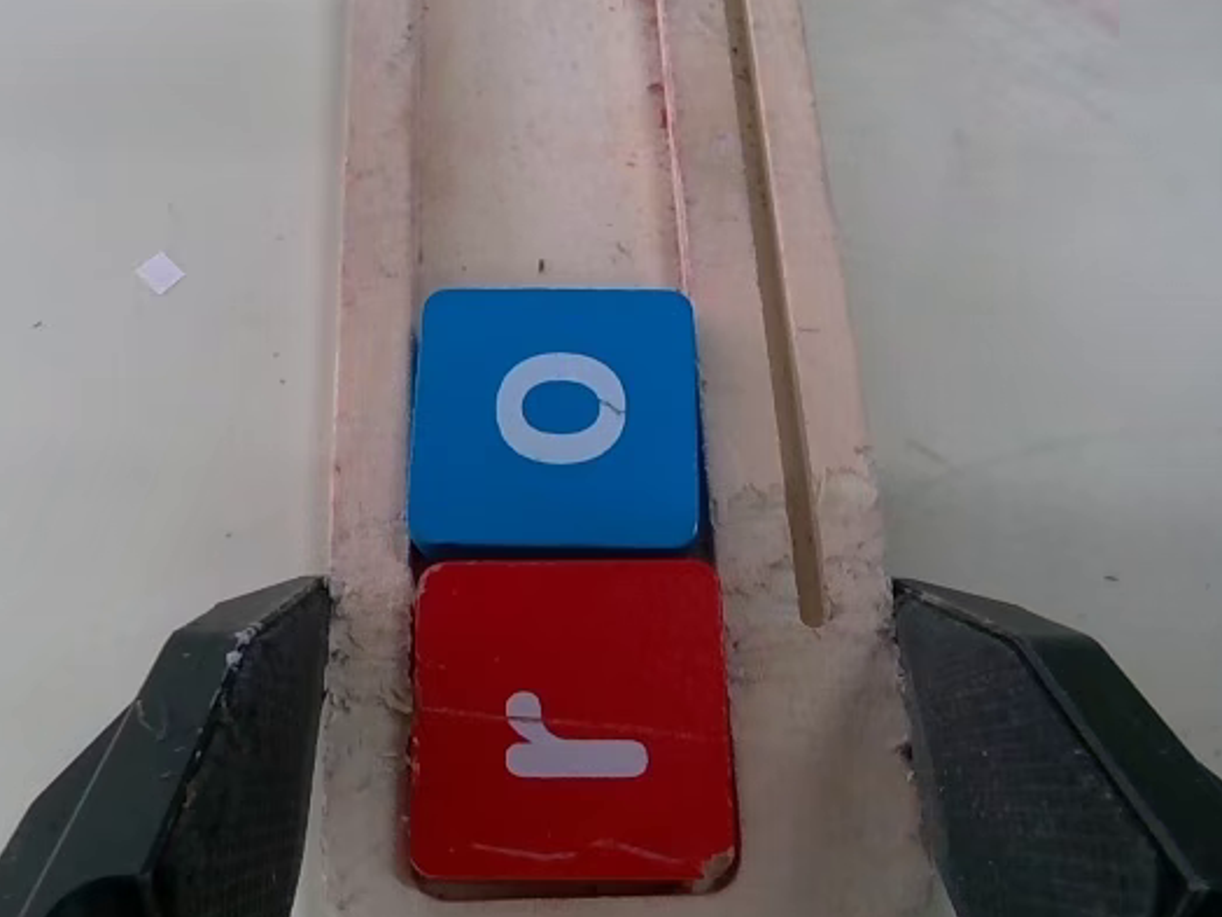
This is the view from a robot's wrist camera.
Prompt: I'm curious how wide the blue block @ (556, 397) is. Report lengths in cm.
Response: 3.2 centimeters

Prompt: Determine whether the red block @ (572, 703) is narrower than 6 centimeters. Return a boolean.
Response: true

Prompt: Estimate how far from the lens the blue block @ (556, 397) is. Report lengths in cm.
Response: 10.5 centimeters

Prompt: Find the distance between the red block @ (572, 703) and the camera. Report lengths in cm.
Response: 9.2 centimeters

